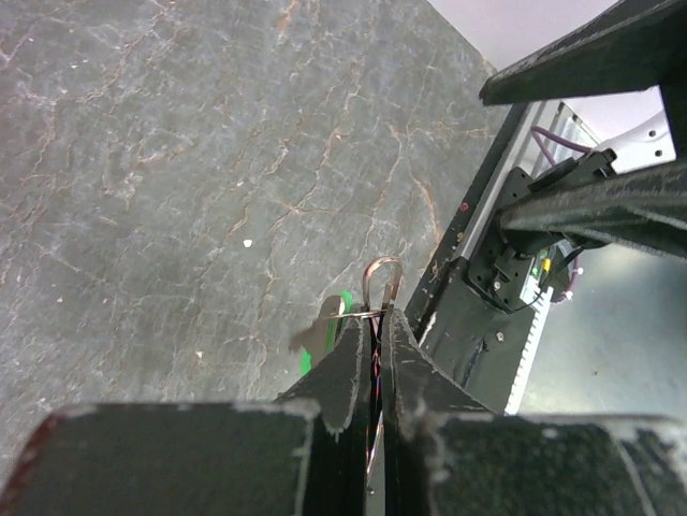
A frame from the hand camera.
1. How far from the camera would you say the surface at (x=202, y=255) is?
I'd say 14.8 in.
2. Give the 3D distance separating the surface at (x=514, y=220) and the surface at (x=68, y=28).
It comes to 16.0 in.
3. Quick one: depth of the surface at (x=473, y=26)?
Roughly 26.1 in.
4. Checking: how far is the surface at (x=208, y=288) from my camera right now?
I'd estimate 14.5 in.
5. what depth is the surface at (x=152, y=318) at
Depth: 13.6 in.
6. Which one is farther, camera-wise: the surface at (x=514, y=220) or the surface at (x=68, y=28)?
The surface at (x=68, y=28) is the more distant one.
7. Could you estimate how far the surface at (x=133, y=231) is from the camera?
The surface at (x=133, y=231) sits about 14.2 in away.
